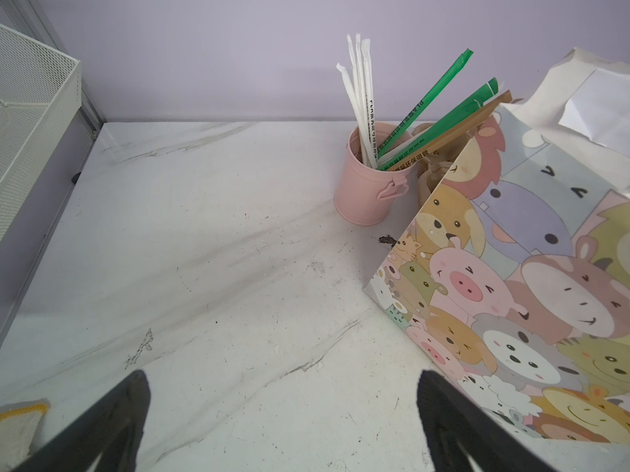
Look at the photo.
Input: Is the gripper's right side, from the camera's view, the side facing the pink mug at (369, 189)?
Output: yes
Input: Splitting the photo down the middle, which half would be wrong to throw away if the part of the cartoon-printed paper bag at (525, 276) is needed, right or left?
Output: right
